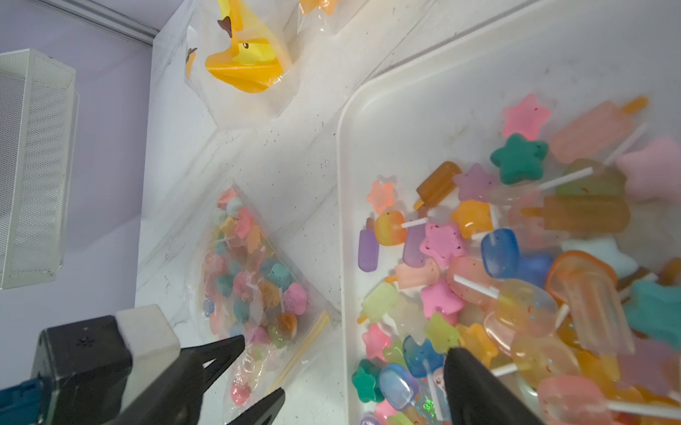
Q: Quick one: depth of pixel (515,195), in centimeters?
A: 15.2 cm
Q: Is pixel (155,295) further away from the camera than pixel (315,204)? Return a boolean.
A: True
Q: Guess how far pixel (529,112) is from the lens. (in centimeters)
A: 15.5 cm
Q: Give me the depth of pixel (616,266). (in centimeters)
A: 13.1 cm
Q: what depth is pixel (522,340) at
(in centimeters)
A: 14.2 cm
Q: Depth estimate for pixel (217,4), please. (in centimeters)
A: 29.8 cm
